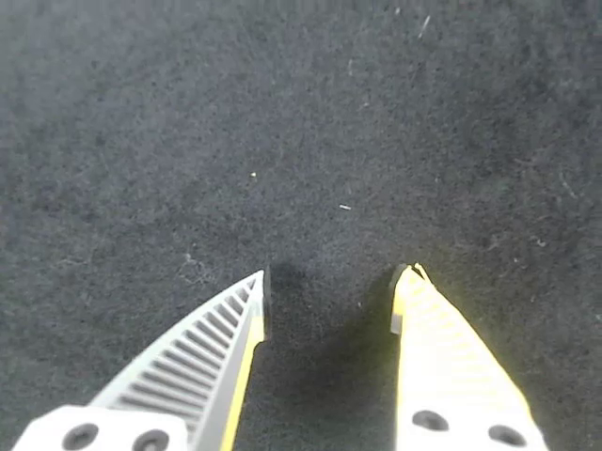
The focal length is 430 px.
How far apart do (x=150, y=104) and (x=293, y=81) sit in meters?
0.038

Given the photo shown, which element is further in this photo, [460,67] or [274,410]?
[274,410]

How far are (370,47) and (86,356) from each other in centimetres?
12.2

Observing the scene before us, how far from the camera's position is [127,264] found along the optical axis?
0.408 feet

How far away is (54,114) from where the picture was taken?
0.112m

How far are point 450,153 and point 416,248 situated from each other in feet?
0.094

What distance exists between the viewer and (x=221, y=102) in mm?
112

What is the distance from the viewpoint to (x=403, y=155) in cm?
11.8

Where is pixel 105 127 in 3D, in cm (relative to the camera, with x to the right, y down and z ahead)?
(-4.9, -2.5, 11.3)

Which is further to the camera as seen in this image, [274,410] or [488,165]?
[274,410]

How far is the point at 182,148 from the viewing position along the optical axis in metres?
0.115

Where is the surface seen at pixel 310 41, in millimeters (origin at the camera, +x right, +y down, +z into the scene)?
(5, -45, 109)

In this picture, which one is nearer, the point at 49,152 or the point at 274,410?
the point at 49,152

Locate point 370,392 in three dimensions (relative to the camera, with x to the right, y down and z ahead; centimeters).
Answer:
(2.6, 5.6, 14.0)

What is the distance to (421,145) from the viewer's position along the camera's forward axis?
11.7 centimetres

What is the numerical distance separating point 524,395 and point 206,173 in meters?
0.126

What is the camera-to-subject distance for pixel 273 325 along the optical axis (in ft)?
0.432

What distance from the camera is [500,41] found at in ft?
0.364

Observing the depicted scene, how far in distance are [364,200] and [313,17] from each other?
5.0 centimetres

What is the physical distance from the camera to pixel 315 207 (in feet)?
0.398

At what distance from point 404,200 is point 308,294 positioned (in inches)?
1.56
